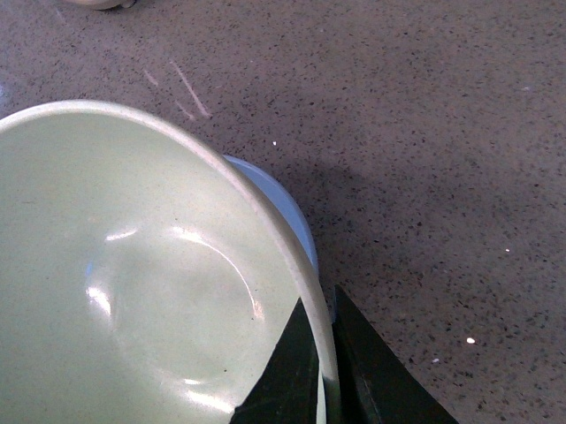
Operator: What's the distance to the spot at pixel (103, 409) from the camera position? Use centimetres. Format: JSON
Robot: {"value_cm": 13.8}
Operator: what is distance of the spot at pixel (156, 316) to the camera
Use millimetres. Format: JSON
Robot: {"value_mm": 145}
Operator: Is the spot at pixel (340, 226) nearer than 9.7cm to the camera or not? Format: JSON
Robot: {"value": false}
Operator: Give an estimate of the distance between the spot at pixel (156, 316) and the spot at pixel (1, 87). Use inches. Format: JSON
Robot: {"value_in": 12.8}
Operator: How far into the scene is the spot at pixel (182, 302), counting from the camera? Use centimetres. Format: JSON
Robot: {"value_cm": 14.4}
